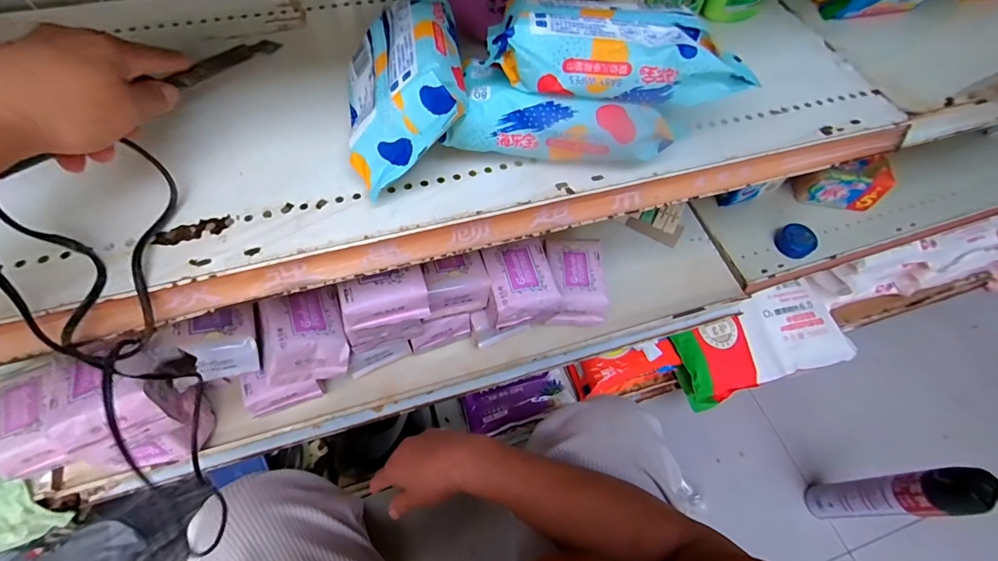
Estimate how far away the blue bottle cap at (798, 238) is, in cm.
68.0
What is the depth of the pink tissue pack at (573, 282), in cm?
59.1
